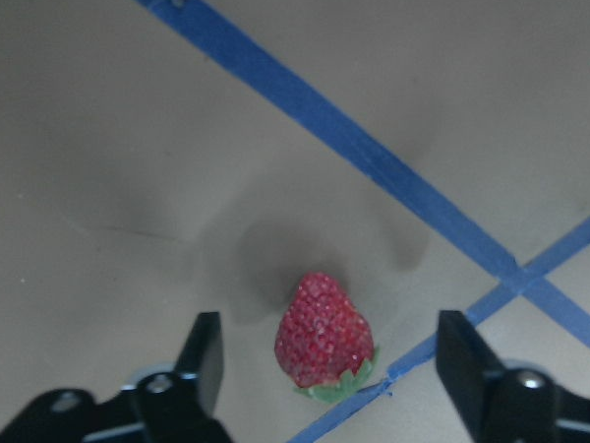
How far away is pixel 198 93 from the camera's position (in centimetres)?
11.8

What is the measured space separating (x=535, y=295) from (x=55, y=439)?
15.0cm

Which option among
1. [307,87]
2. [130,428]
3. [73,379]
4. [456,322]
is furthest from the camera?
[73,379]

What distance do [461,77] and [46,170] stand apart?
0.378 ft

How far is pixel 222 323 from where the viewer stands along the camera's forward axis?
0.535 ft

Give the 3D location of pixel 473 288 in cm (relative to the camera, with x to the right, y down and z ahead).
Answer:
(6.1, 2.3, 15.8)

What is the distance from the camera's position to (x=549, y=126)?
0.417ft

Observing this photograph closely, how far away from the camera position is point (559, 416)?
0.322 feet

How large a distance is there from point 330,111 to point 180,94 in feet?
0.129

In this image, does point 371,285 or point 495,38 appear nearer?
point 495,38

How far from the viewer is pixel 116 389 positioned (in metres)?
0.180

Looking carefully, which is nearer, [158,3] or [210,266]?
[158,3]

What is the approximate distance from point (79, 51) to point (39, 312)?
0.302 feet

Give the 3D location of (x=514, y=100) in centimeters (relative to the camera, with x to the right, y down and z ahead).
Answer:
(5.9, -3.2, 12.3)

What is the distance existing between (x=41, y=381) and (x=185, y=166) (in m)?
0.111

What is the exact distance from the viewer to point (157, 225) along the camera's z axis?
140 mm

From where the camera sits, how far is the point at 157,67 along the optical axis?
11.5 centimetres

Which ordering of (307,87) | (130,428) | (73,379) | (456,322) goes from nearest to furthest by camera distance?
(130,428)
(307,87)
(456,322)
(73,379)

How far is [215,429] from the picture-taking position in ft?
0.273

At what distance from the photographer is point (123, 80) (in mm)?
116

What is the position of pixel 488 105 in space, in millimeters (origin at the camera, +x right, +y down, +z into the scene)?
(52, -31, 123)

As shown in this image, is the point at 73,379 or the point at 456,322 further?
the point at 73,379

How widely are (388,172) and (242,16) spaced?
58 mm
